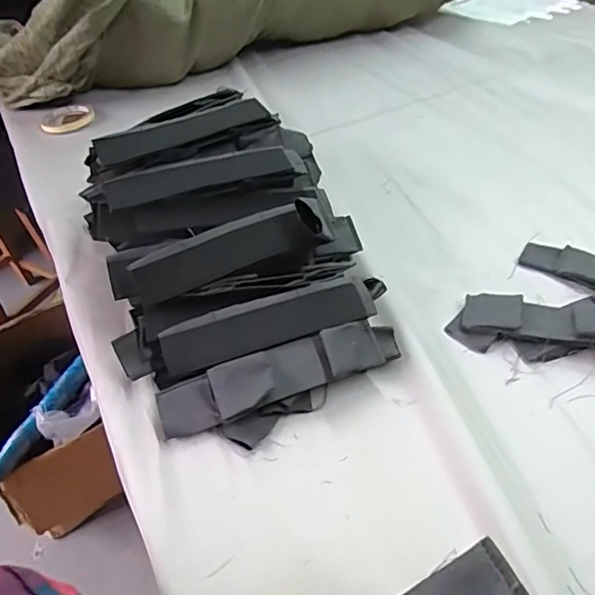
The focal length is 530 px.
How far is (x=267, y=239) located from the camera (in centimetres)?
50.2

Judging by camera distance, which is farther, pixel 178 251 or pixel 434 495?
pixel 178 251

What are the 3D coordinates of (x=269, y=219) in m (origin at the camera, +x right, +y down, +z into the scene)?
(-0.027, -0.076, 0.511)

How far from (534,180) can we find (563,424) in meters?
0.361

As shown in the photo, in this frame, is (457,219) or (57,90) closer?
(457,219)

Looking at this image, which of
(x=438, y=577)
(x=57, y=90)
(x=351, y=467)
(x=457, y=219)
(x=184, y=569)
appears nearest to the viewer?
(x=438, y=577)

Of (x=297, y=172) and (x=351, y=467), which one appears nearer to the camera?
(x=351, y=467)

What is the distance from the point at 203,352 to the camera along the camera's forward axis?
0.472m

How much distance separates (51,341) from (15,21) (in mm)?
734

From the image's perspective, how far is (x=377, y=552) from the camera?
38.6cm

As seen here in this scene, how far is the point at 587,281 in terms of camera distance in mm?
557

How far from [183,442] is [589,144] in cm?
69.3

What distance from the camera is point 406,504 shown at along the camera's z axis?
411 millimetres

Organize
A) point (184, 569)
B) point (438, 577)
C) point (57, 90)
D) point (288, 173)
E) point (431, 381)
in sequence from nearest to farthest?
1. point (438, 577)
2. point (184, 569)
3. point (431, 381)
4. point (288, 173)
5. point (57, 90)

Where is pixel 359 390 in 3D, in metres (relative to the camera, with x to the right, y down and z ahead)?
(0.055, 0.083, 0.481)

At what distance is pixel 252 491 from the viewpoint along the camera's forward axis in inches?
16.53

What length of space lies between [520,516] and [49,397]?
0.893 m

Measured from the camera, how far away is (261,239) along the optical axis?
1.649 feet

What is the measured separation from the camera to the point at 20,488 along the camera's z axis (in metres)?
0.955

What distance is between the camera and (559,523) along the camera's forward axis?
398 mm

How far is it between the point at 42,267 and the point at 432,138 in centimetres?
130.6

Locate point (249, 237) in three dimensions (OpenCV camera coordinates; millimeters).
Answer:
(-46, -57, 502)

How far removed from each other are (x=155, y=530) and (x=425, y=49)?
0.950 metres
